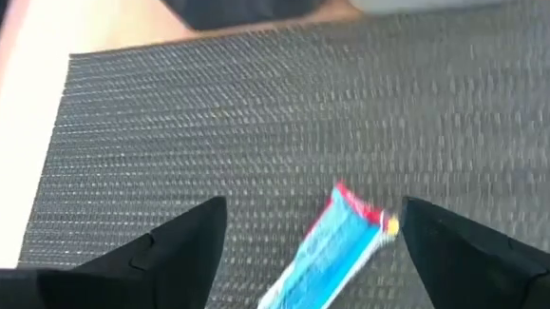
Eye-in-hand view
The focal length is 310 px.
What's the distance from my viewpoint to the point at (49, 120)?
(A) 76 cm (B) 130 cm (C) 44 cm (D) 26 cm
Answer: (D)
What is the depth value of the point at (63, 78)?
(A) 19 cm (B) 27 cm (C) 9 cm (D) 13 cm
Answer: (B)
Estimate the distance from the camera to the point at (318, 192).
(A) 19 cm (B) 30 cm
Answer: (A)
